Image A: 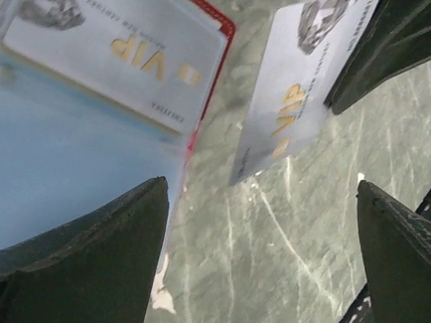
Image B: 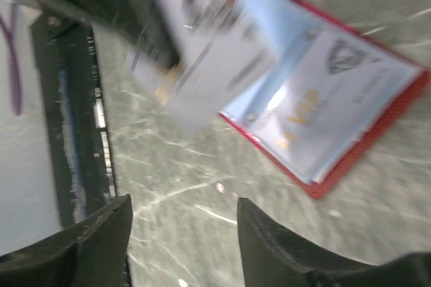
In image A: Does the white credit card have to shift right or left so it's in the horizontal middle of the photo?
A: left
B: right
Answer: A
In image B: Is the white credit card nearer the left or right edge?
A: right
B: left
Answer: A
